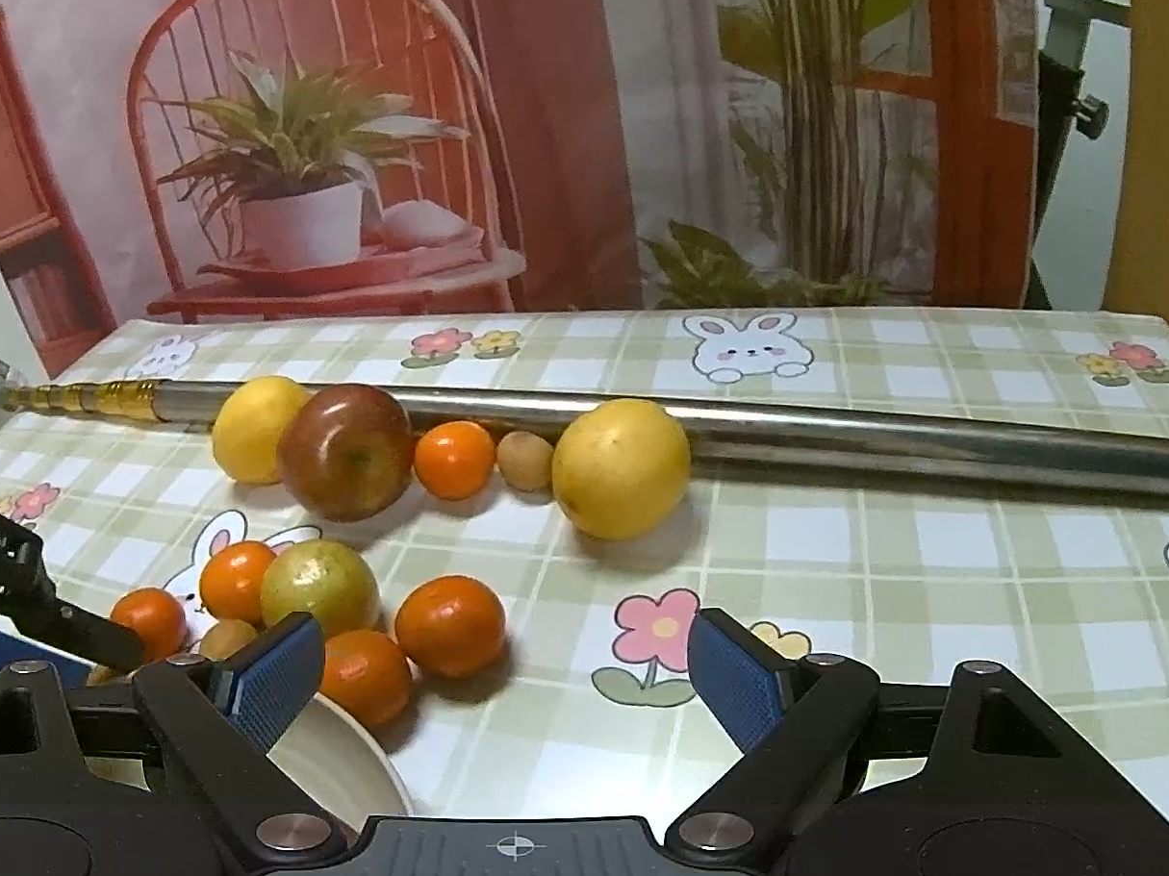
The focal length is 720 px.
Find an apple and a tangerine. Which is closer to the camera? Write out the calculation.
Apple: pixel (344, 455), depth ≈ 31.5 cm
Tangerine: pixel (451, 624), depth ≈ 24.4 cm
Comparison: 24.4 < 31.5
Closer: tangerine
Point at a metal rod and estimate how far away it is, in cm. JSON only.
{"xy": [740, 434], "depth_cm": 30.6}
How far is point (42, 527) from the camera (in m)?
0.386
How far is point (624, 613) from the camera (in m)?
0.269
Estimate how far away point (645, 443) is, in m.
0.272
